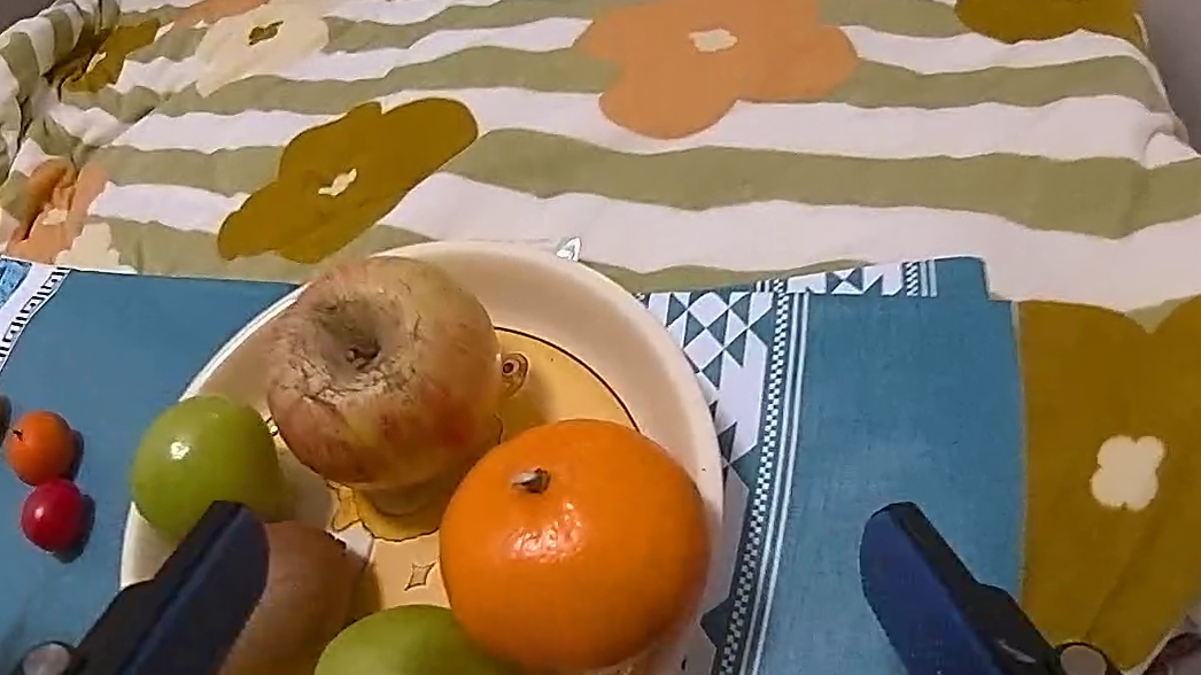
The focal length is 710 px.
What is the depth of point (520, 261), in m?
0.240
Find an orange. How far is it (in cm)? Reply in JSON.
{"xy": [573, 550], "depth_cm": 13.1}
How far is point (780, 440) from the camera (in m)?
0.206
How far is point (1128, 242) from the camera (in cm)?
38.8
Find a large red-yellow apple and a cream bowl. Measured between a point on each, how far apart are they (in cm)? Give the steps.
Large red-yellow apple: at (387, 372), depth: about 18.6 cm
Cream bowl: at (680, 383), depth: about 19.3 cm
Offset across the image: about 8.0 cm
Depth offset = 19.3 - 18.6 = 0.7 cm
Total distance = sqrt(offset across the image^2 + depth offset^2) = sqrt(8.0^2 + 0.7^2) = 8.0 cm
